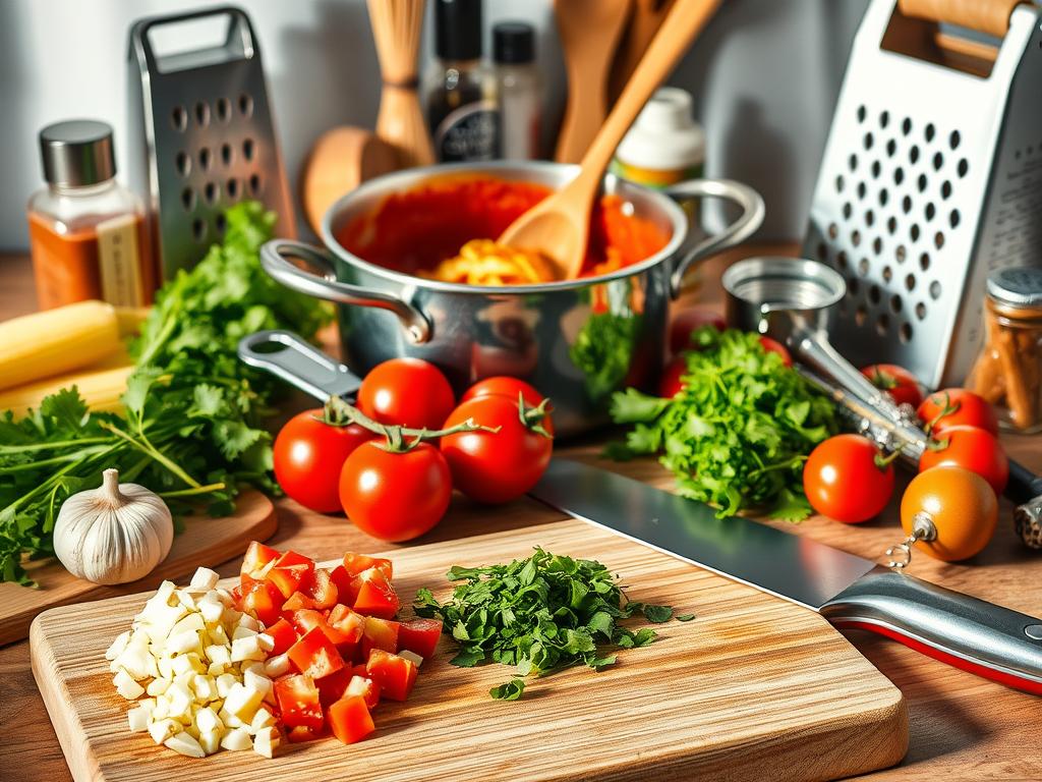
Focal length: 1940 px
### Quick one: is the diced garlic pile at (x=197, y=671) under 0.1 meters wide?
Yes.

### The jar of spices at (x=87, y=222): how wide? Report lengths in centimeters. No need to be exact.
Approx. 7 centimeters.

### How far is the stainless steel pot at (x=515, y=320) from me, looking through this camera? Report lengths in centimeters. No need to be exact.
Approx. 102 centimeters.

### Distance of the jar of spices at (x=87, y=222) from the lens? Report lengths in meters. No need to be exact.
Approx. 1.15 meters.

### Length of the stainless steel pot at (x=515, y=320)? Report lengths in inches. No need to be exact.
Approx. 10 inches.

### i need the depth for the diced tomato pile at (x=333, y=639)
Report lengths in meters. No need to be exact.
Approx. 0.85 meters.

